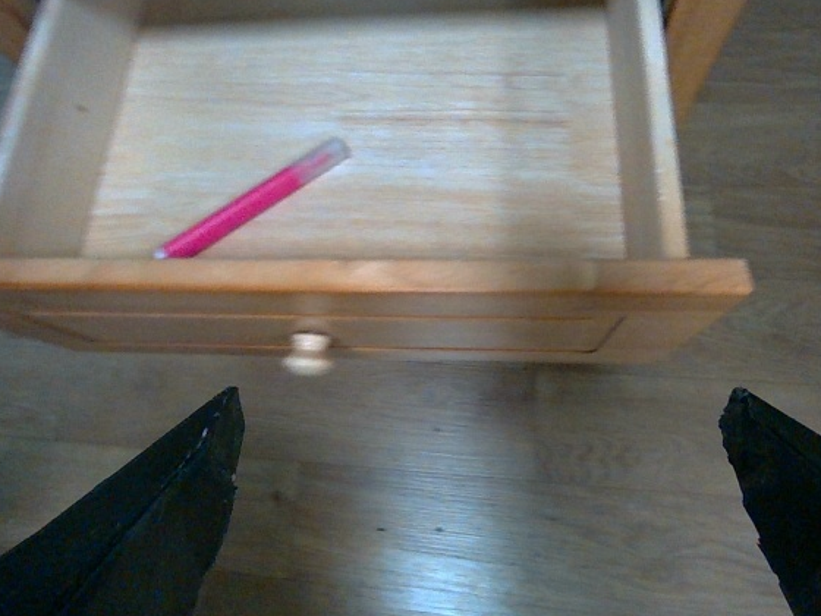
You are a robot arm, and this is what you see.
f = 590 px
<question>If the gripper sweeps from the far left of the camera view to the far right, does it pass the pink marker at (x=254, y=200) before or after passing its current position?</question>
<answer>before</answer>
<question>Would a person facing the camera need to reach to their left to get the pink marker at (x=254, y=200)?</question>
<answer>no</answer>
